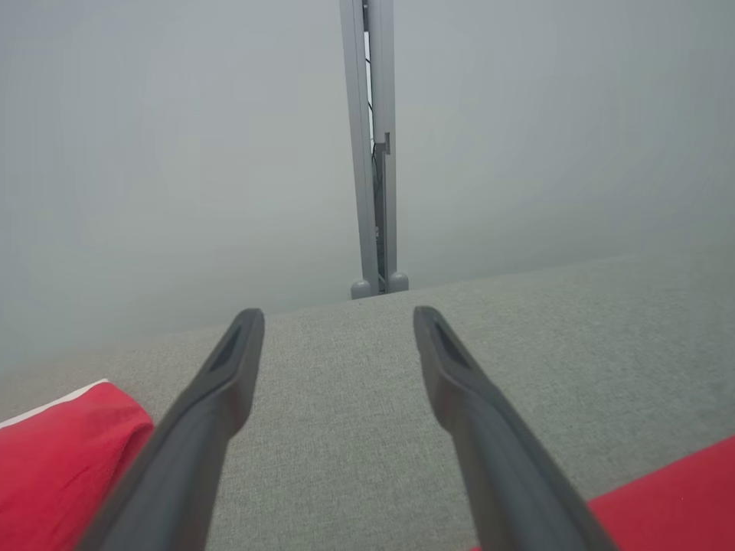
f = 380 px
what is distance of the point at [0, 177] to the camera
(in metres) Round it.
0.52 metres
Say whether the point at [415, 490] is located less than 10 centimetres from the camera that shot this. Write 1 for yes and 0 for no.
0
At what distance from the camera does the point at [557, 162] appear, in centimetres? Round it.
69 centimetres
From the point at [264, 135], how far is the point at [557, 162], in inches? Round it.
20 inches
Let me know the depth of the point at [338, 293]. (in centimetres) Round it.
72 centimetres
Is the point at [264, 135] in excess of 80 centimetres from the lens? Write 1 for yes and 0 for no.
0
